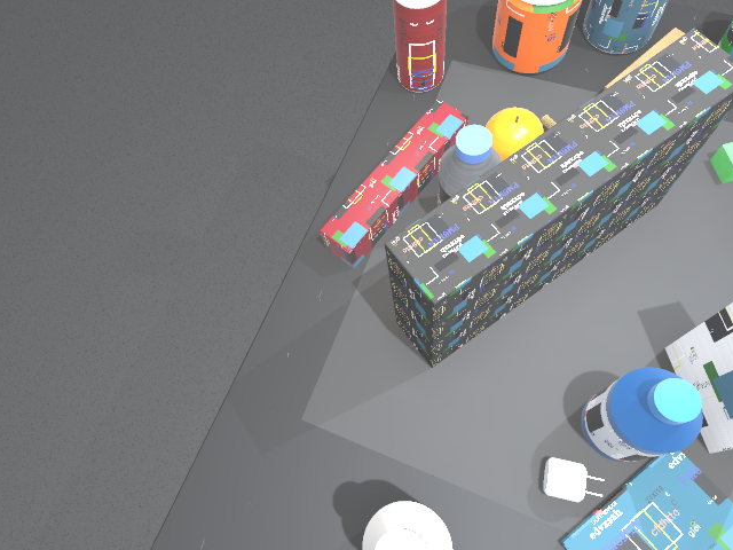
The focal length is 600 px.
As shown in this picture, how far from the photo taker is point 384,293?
24.30 inches

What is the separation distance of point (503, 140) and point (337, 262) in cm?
20.7

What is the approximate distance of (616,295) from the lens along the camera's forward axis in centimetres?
59.6

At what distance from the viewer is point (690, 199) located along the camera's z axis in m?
0.624

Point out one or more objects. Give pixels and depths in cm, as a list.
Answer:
- bottle [643, 416]: 44.6 cm
- box [559, 196]: 42.2 cm

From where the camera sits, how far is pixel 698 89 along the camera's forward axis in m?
0.441

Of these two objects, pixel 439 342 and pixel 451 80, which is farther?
pixel 451 80

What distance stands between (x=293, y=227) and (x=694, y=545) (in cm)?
133.3

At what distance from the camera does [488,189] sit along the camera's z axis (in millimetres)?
429

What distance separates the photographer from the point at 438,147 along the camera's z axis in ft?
2.037

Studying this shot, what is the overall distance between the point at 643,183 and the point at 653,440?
0.655ft

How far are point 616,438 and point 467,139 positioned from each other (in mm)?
263

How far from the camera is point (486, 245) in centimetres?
41.4

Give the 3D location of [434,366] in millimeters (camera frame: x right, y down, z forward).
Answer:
(65, 87, 585)

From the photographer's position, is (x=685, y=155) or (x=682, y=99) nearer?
(x=682, y=99)

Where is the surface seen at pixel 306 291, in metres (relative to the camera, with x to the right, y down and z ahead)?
(-0.063, 0.017, 0.626)

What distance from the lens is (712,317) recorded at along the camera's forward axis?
0.481 meters
